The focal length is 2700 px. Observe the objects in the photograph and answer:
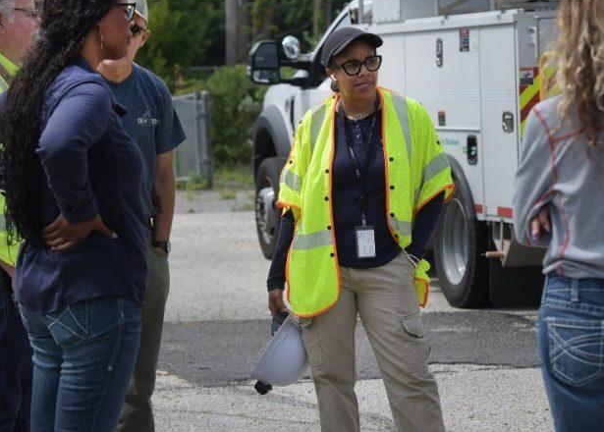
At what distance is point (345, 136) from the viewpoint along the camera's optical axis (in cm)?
983

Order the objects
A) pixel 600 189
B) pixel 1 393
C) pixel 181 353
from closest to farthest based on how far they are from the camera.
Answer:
pixel 600 189
pixel 1 393
pixel 181 353

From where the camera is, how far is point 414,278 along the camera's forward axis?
992 cm

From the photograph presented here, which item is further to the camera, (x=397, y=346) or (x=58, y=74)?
(x=397, y=346)

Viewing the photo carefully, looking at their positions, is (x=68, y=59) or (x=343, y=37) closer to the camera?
(x=68, y=59)

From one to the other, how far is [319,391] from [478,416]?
11.4 feet

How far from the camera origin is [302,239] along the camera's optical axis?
979 cm

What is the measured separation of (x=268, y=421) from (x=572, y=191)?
675 centimetres

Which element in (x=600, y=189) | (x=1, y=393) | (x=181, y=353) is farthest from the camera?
(x=181, y=353)

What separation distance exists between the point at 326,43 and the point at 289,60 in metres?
13.8

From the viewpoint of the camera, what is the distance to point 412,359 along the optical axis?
9484 millimetres

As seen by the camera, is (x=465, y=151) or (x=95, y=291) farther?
(x=465, y=151)

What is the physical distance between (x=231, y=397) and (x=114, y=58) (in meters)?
6.65

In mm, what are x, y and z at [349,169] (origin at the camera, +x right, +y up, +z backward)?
(169, 167, -9680)

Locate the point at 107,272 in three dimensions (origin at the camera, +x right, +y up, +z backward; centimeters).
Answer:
(-53, -15, -733)

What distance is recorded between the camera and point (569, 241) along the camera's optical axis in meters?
6.46

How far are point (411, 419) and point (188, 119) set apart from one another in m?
32.1

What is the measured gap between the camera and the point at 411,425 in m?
9.45

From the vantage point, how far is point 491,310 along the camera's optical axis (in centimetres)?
1926

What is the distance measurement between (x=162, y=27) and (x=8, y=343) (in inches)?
1938

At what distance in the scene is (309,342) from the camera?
9.82 meters

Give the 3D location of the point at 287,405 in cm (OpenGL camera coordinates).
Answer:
(-7, -96, -1369)

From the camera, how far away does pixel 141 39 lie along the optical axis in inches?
418
